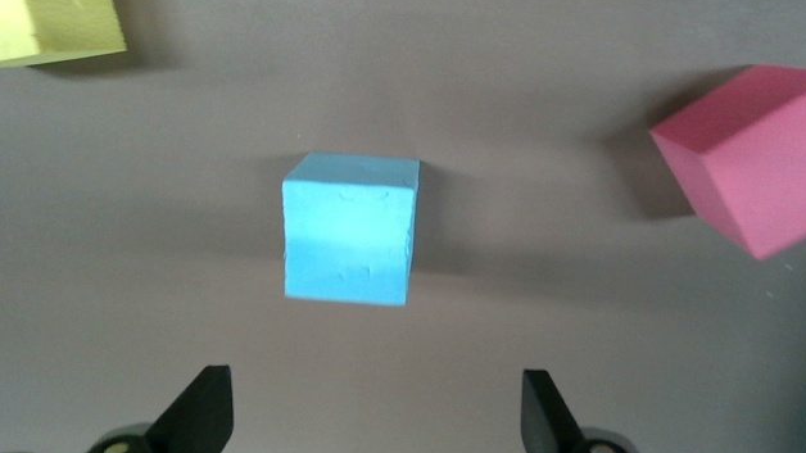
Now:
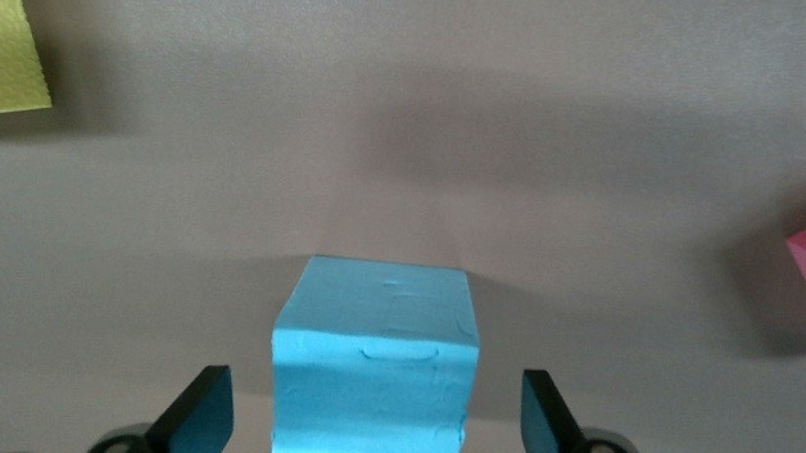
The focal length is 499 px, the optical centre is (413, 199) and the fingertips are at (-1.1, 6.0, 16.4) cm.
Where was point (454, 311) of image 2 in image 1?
[404, 175]
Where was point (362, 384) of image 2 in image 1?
[341, 218]
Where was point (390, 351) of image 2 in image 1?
[357, 193]
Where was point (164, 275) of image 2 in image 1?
[207, 170]
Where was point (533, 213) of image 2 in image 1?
[466, 116]
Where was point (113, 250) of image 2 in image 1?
[170, 154]
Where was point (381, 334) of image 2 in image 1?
[351, 182]
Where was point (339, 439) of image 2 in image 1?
[328, 258]
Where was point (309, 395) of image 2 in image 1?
[307, 227]
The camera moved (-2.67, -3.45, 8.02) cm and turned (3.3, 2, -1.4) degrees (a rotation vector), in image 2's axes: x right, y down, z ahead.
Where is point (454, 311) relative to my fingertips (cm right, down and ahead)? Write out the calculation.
In image 1: (404, 175)
Lens distortion: small
With the camera's turn undone = (404, 175) rotated by (-3.3, -2, 1.4) degrees = (387, 203)
Parallax in y = 203 - 311 = -108 px
Pixels from centre = 203 - 199 = 4 px
Depth = (focal length × move down - pixels from centre × move ahead) / parallax = (499 × (-3.45) - 4 × 8.02) / (-108) = (-1721.55 - 32.08) / (-108) = -1753.63 / (-108) = 16.2 cm
Right of the camera = (x - centre x) × depth / focal length = (454 - 413) × 16.2 / 499 = 1.3 cm
Down from the camera = (y - centre y) × depth / focal length = (311 - 199) × 16.2 / 499 = 3.6 cm
Offset = (right, down, depth) - fingertips = (1.3, 3.6, 16.2) - (-1.1, 6.0, 16.4) = (2.4, -2.4, -0.2) cm
Between the fingers? no
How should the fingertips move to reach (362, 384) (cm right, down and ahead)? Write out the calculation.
In image 1: (341, 218)
Lens distortion: small
With the camera's turn undone = (341, 218) rotated by (-3.3, -2, 1.4) degrees = (322, 245)
Parallax in y = 245 - 384 = -139 px
Pixels from centre = 245 - 199 = 46 px
Depth = (focal length × move down - pixels from centre × move ahead) / parallax = (499 × (-3.45) - 46 × 8.02) / (-139) = (-1721.55 - 368.92) / (-139) = -2090.47 / (-139) = 15.0 cm
Right of the camera = (x - centre x) × depth / focal length = (362 - 413) × 15.0 / 499 = -1.5 cm
Down from the camera = (y - centre y) × depth / focal length = (384 - 199) × 15.0 / 499 = 5.6 cm
Offset = (right, down, depth) - fingertips = (-1.5, 5.6, 15.0) - (-1.1, 6.0, 16.4) = (-0.4, -0.4, -1.4) cm
Between the fingers? yes
